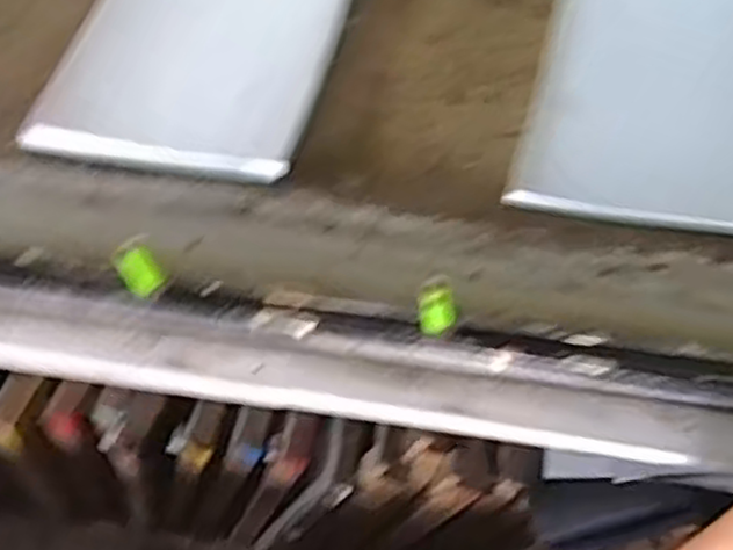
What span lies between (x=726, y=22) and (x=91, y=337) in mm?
538

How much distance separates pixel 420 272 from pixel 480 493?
487 millimetres

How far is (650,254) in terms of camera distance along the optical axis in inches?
23.32

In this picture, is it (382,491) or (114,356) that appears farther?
(382,491)

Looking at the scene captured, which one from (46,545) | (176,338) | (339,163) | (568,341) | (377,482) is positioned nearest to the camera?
(568,341)

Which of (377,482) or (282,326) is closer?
(282,326)

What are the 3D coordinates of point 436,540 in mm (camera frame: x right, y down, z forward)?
(98, 368, 1239)

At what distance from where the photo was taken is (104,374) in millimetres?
608

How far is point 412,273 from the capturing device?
612mm

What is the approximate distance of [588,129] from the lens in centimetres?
65.2

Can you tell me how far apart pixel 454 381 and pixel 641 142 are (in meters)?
0.233

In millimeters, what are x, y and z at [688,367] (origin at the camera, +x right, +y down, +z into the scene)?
(188, 54, 513)

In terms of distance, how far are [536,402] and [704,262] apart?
0.154 metres

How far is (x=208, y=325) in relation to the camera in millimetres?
592

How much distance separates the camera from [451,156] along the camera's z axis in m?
0.660

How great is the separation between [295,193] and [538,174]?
177 millimetres

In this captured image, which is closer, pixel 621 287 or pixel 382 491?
pixel 621 287

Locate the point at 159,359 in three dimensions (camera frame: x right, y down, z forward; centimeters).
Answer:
(-13.5, 5.5, 59.5)

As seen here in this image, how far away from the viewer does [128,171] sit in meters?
0.686

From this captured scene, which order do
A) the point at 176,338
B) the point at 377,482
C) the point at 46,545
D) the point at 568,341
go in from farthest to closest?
the point at 46,545 > the point at 377,482 > the point at 176,338 > the point at 568,341

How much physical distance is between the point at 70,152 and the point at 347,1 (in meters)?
0.256

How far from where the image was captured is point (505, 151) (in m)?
0.658

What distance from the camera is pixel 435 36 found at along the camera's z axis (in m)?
0.730
